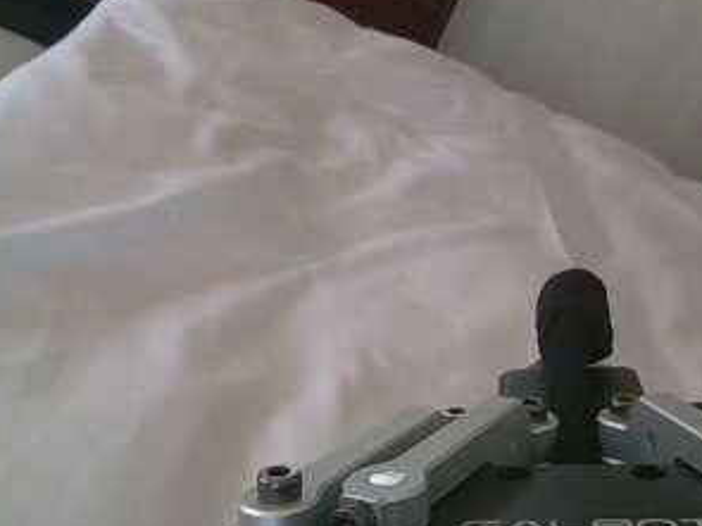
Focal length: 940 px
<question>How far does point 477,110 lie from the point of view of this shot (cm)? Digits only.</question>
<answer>109.9</answer>
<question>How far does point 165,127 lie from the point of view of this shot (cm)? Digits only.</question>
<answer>69.8</answer>
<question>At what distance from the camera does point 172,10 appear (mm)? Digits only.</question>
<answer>931</answer>
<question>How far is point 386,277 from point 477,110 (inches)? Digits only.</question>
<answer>20.1</answer>
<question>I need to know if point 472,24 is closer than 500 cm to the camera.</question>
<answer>yes</answer>
